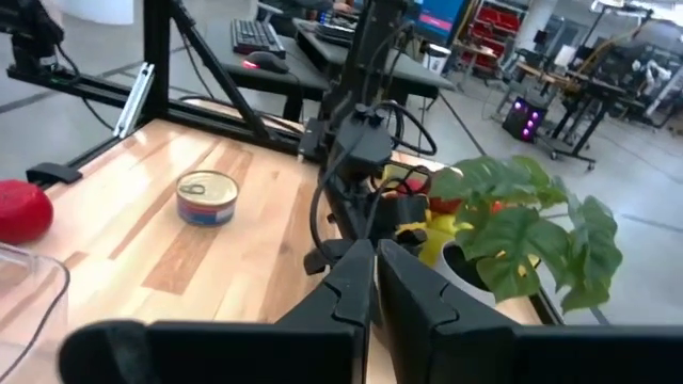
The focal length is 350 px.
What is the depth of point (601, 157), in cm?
486.8
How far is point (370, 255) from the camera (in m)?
0.092
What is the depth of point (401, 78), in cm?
112.3
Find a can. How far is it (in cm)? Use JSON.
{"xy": [207, 191], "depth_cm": 48.7}
